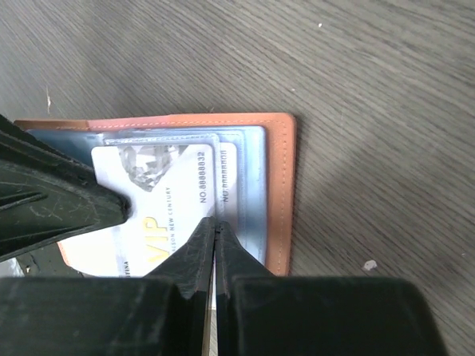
- Is the card holder @ x=280, y=191 to the gripper's left or to its right?
- Right.
- What's the range from the camera to the white credit card @ x=152, y=204? Roughly is fine. Don't use digits.
- Fifteen centimetres.
- For alignment with the white credit card @ x=152, y=204, what lateral step should the arm take? Roughly is fine. Don't use digits.
- Three centimetres left.
